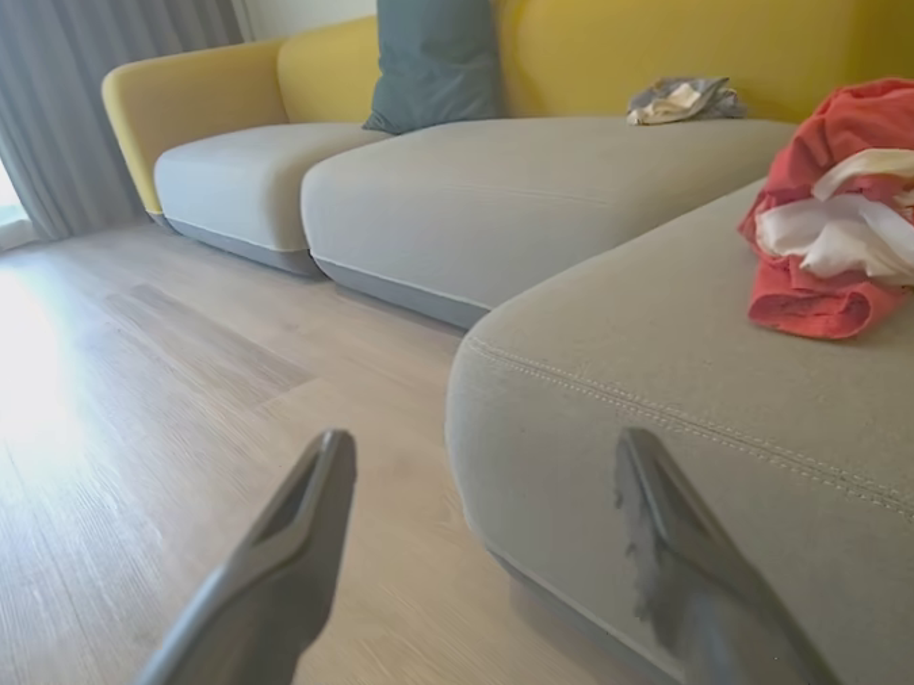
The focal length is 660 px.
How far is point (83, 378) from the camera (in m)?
1.501
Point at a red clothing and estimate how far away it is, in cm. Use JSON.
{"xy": [891, 114], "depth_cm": 43.2}
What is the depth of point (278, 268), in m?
1.927
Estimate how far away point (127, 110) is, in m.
2.404
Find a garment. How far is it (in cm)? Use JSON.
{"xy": [879, 218], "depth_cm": 43.5}
